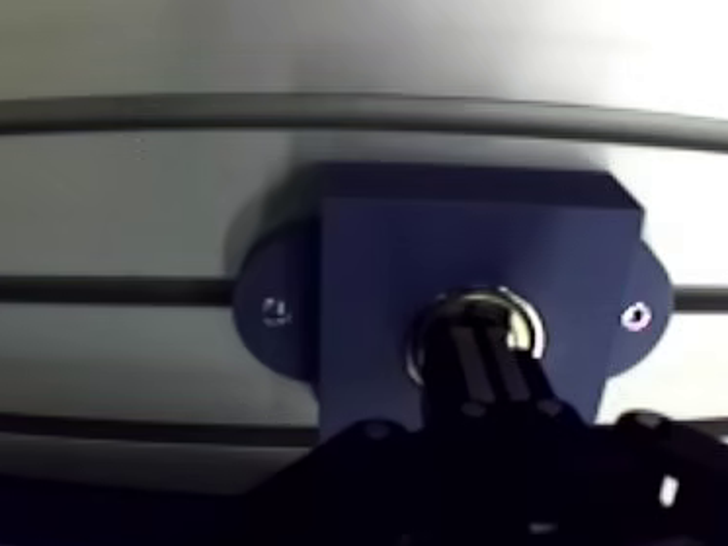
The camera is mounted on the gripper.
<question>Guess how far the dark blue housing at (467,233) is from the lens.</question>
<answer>Approx. 6.6 in.</answer>
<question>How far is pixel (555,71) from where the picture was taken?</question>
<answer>Approx. 6.8 in.</answer>
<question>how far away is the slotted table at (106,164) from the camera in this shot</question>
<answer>Approx. 7.1 in.</answer>
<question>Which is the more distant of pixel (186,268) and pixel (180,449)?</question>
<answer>Pixel (180,449).</answer>
